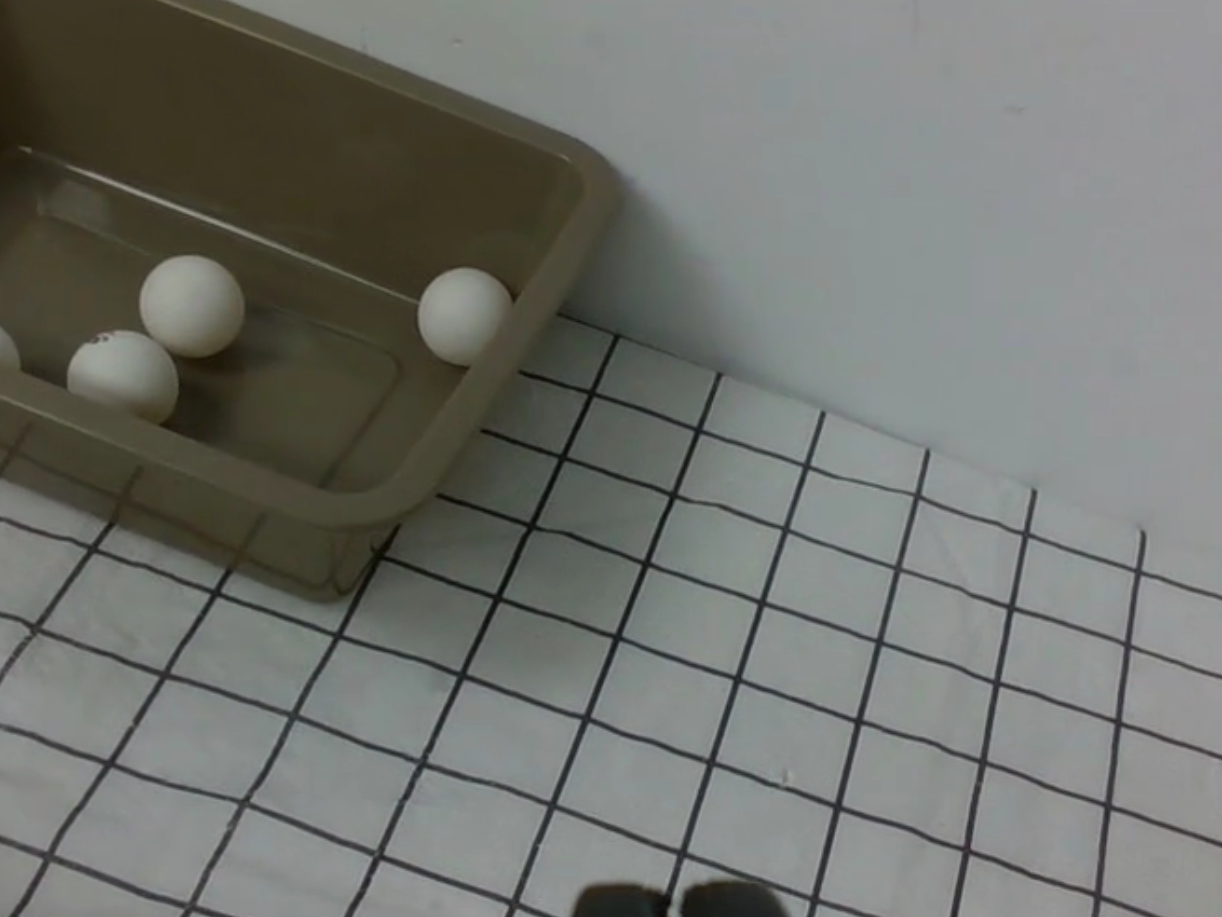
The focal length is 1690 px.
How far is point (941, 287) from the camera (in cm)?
66.5
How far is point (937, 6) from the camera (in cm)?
58.3
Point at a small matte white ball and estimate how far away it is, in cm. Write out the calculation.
Pixel: (189, 301)
Edge pixels: (140, 306), (244, 306)
Span in pixels = 244 - 140 = 104 px
Actual span: about 4.0 cm
Distance from the camera = focal length * actual span / span in pixels = 1690 * 4.0 / 104 = 65.0 cm
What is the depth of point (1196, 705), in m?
0.660
